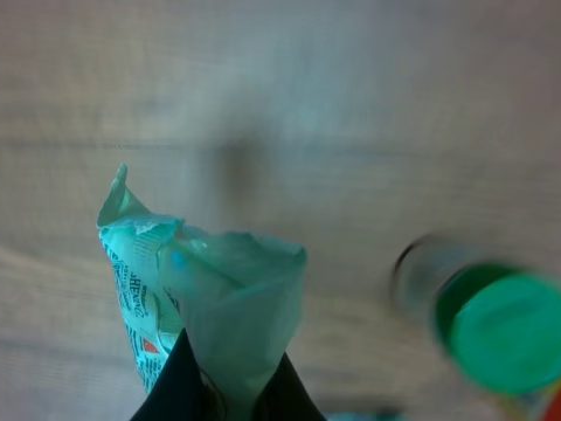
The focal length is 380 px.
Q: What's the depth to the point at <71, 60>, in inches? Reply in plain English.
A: Seen from the camera, the point at <71, 60> lies at a depth of 9.2 inches.
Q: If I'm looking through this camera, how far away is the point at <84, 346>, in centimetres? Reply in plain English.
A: From the lens, the point at <84, 346> is about 27.3 centimetres away.
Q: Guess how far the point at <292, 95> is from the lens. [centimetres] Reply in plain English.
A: The estimated depth of the point at <292, 95> from the camera is 24.9 centimetres.
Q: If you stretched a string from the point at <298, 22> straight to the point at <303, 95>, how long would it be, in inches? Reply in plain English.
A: The 3D distance between the point at <298, 22> and the point at <303, 95> comes to 1.8 inches.
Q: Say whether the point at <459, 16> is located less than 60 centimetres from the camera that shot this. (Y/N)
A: Y
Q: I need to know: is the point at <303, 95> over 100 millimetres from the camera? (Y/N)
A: Y
